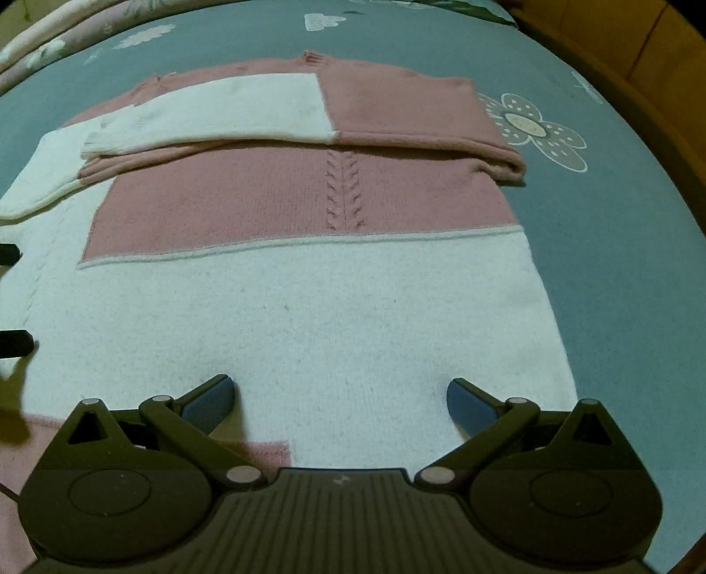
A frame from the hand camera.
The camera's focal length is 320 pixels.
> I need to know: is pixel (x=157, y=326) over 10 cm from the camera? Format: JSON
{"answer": true}
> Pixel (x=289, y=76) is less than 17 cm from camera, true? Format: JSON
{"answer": false}
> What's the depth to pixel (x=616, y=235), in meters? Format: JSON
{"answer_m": 0.197}
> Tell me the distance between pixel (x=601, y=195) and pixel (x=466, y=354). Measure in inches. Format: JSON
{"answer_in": 9.2}
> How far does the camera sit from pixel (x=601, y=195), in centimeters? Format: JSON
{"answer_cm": 22.0}
